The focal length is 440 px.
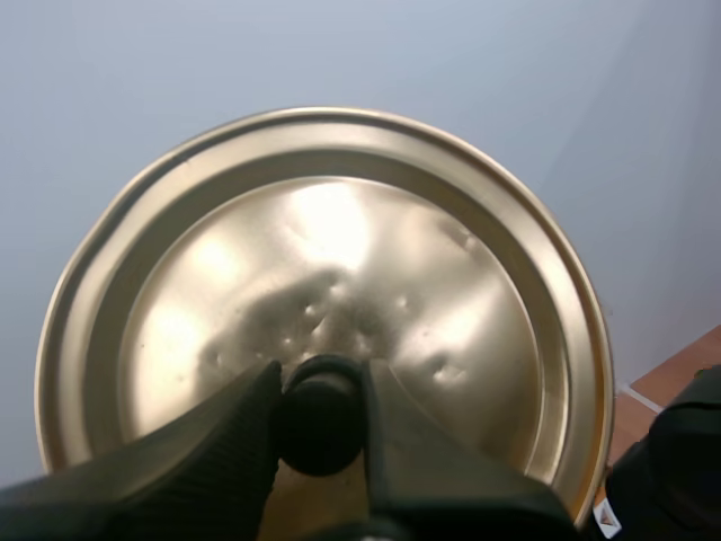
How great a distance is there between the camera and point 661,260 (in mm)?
627

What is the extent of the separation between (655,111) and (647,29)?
3.75 inches

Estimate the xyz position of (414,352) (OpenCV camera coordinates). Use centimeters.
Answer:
(1.5, 2.8, 14.6)

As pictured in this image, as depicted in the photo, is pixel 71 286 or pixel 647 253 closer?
pixel 71 286

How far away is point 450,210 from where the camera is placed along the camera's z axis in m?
0.15

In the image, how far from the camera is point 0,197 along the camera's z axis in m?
0.33

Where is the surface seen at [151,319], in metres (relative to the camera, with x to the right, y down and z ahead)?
(-0.074, 0.017, 0.148)

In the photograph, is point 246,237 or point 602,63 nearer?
point 246,237

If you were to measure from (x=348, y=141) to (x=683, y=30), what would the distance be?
0.58 m

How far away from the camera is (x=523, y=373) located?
5.70 inches

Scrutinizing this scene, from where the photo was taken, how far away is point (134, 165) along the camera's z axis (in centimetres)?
35.3

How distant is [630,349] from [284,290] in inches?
26.81

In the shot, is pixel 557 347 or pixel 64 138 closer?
pixel 557 347

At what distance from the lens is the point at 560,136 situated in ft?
1.64

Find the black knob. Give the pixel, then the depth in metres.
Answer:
(322, 423), 0.109 metres

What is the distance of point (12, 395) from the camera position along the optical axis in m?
0.37

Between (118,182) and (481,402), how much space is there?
337 mm

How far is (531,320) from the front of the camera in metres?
0.15
